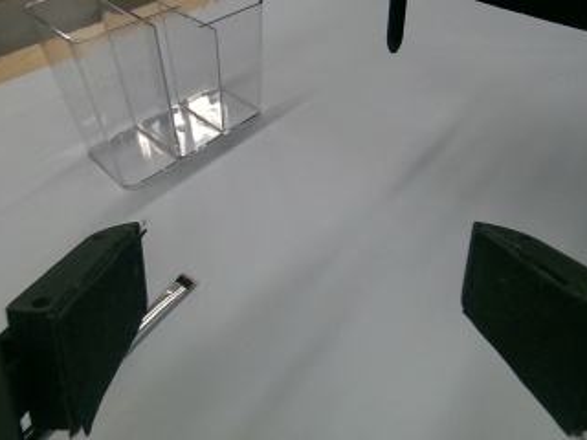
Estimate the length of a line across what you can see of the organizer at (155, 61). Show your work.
True size: about 13.5 cm
Edge pixels: (63, 93), (259, 93)
Size in pixels = 259 - 63 = 196 px
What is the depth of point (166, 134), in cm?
25.9
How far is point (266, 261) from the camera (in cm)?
22.9
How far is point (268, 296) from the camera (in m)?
0.214
